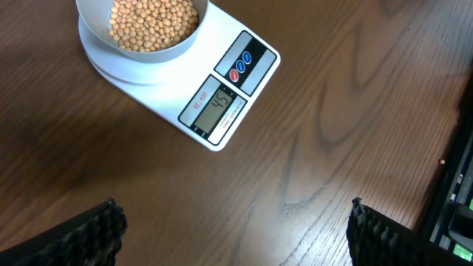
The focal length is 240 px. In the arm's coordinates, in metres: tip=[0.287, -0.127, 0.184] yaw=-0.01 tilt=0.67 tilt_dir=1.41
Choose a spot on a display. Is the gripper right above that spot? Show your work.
Display: pixel (217, 106)
Spot straight below the gripper: (216, 195)
Offset right in the image ≈ -0.003 m
Offset up in the image ≈ 0.102 m
Image right, in the arm's axes = (cos(yaw), sin(yaw)) = (cos(-0.01), sin(-0.01)) = (1.000, -0.010)
Image up, in the arm's axes = (-sin(yaw), cos(yaw)) = (0.010, 1.000)
Move = offset right × image right + offset up × image up = -0.003 × (1.000, -0.010) + 0.102 × (0.010, 1.000) = (-0.002, 0.102) m
Target = tip + move = (0.287, -0.127) + (-0.002, 0.102) = (0.285, -0.025) m
Length of the move = √((-0.002)² + 0.102²) = 0.102 m
Lined up (within 0.02 m)? 0.102 ≥ 0.02, so no
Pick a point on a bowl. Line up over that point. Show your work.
Bowl: pixel (170, 52)
Spot straight below the gripper: (216, 195)
Offset right in the image ≈ -0.051 m
Offset up in the image ≈ 0.132 m
Image right, in the arm's axes = (cos(yaw), sin(yaw)) = (cos(-0.01), sin(-0.01)) = (1.000, -0.010)
Image up, in the arm's axes = (-sin(yaw), cos(yaw)) = (0.010, 1.000)
Move = offset right × image right + offset up × image up = -0.051 × (1.000, -0.010) + 0.132 × (0.010, 1.000) = (-0.050, 0.133) m
Target = tip + move = (0.287, -0.127) + (-0.050, 0.133) = (0.237, 0.006) m
Length of the move = √((-0.050)² + 0.133²) = 0.142 m
Already lined up (within 0.02 m)? 0.142 ≥ 0.02, so no
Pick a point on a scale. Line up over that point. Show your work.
Scale: pixel (199, 89)
Spot straight below the gripper: (216, 195)
Offset right in the image ≈ -0.024 m
Offset up in the image ≈ 0.120 m
Image right, in the arm's axes = (cos(yaw), sin(yaw)) = (cos(-0.01), sin(-0.01)) = (1.000, -0.010)
Image up, in the arm's axes = (-sin(yaw), cos(yaw)) = (0.010, 1.000)
Move = offset right × image right + offset up × image up = -0.024 × (1.000, -0.010) + 0.120 × (0.010, 1.000) = (-0.023, 0.120) m
Target = tip + move = (0.287, -0.127) + (-0.023, 0.120) = (0.264, -0.007) m
Length of the move = √((-0.023)² + 0.120²) = 0.122 m
Already lined up (within 0.02 m)? 0.122 ≥ 0.02, so no
